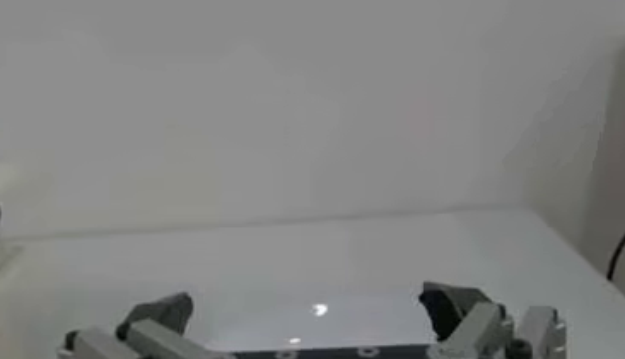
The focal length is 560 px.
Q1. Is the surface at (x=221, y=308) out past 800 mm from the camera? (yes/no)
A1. No.

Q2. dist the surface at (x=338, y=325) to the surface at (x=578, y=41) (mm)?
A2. 479 mm.

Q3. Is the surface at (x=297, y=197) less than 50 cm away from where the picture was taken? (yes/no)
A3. No.

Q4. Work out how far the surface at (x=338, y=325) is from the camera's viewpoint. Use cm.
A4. 51.6 cm.

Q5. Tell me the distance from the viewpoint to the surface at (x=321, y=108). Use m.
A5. 0.726 m.

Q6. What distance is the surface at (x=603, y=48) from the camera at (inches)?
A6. 28.5 in.

